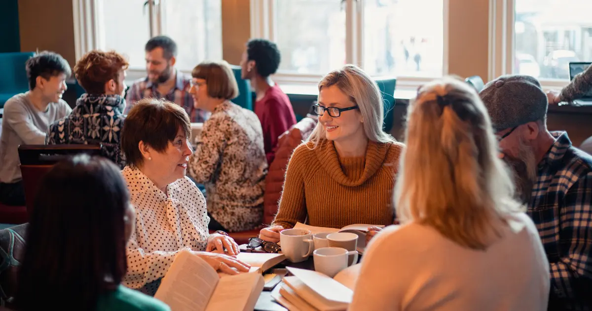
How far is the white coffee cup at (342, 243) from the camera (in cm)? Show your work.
Opposite edges: (347, 232), (347, 266)
Real size ~ 7.9 cm
Size in the image = 266 - 232 = 34 px
Focal length ~ 1140 px
Depth = focal length * real size / size in the image = 1140 * 7.9 / 34 = 264.9 cm
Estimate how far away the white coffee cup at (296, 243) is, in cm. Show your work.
Opposite edges: (279, 244), (313, 244)
Real size ~ 8.1 cm
Size in the image = 313 - 279 = 34 px
Depth = focal length * real size / size in the image = 1140 * 8.1 / 34 = 271.6 cm
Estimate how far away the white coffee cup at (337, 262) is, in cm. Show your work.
Opposite edges: (313, 260), (357, 260)
Real size ~ 9.9 cm
Size in the image = 357 - 313 = 44 px
Depth = focal length * real size / size in the image = 1140 * 9.9 / 44 = 256.5 cm
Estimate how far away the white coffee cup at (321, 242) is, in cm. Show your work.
Opposite edges: (329, 232), (314, 249)
Real size ~ 5.3 cm
Size in the image = sqrt((329 - 314)**2 + (249 - 232)**2) = 23 px
Depth = focal length * real size / size in the image = 1140 * 5.3 / 23 = 262.7 cm
